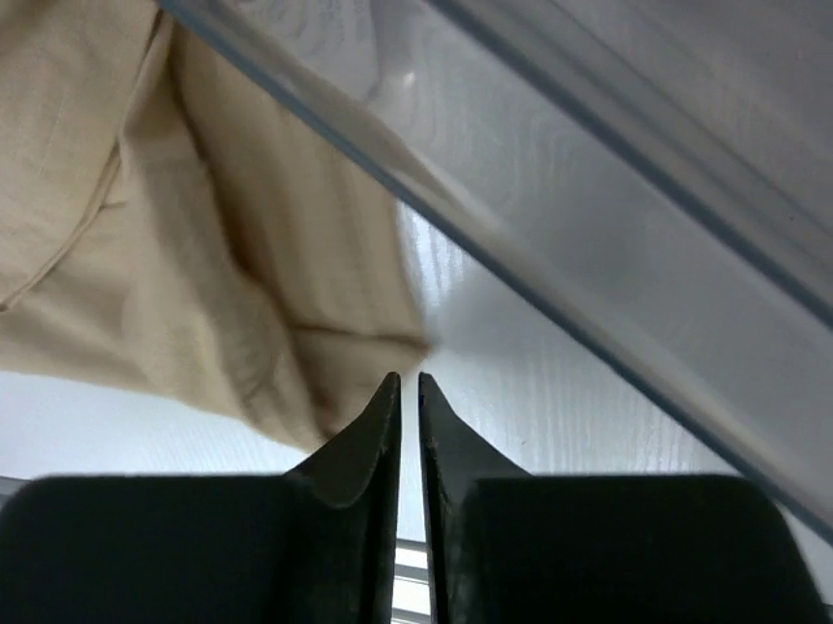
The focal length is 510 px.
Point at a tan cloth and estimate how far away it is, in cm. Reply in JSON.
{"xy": [198, 256], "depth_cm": 15.6}
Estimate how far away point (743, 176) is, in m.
0.115
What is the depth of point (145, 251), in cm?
15.7
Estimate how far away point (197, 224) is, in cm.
15.4
